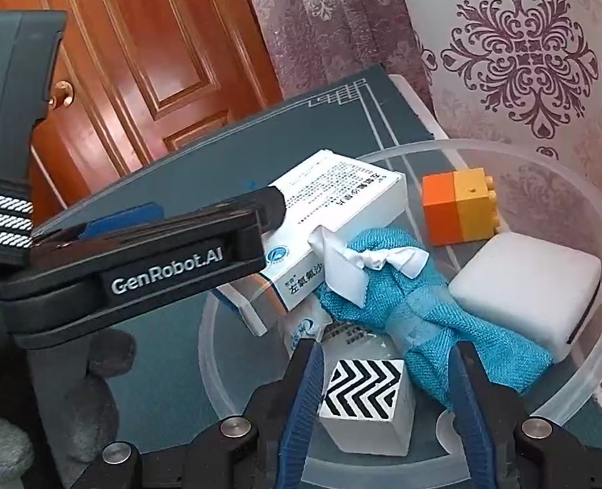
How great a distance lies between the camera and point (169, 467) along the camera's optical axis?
0.077 meters

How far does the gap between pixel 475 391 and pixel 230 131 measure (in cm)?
55.7

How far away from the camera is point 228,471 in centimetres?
7.1

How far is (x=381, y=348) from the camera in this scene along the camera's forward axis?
0.169 metres

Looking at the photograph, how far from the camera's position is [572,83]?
0.226 metres

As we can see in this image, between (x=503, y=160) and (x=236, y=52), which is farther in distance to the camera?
(x=236, y=52)

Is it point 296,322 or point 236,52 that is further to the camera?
point 236,52

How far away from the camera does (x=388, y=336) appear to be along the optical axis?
16.7cm

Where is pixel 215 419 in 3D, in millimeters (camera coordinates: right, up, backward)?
(-51, -96, -209)

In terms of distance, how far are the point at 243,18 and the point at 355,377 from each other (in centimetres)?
90.0

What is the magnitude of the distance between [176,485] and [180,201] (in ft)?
1.359

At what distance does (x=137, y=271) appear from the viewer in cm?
10.9

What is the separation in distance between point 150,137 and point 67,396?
0.991 metres

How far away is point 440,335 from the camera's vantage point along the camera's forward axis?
5.71 inches

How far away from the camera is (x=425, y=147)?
26.8 centimetres

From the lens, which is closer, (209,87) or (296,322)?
(296,322)

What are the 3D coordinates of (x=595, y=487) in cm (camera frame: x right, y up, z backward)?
(5.5, -4.9, -5.4)
